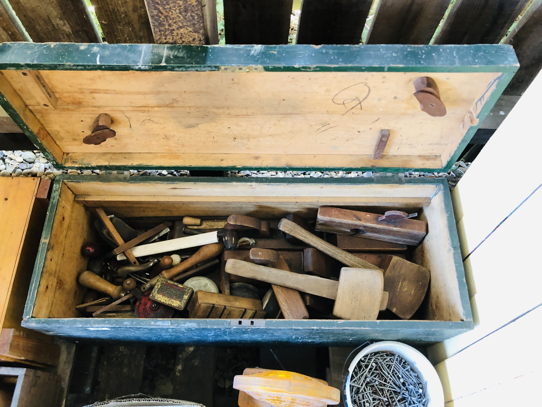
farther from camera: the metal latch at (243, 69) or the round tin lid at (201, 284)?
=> The round tin lid
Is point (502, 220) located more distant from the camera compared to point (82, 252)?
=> No
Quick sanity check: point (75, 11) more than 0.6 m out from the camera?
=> Yes
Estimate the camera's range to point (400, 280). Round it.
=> 1.22 m
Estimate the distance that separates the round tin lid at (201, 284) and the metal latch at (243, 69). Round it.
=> 0.54 m
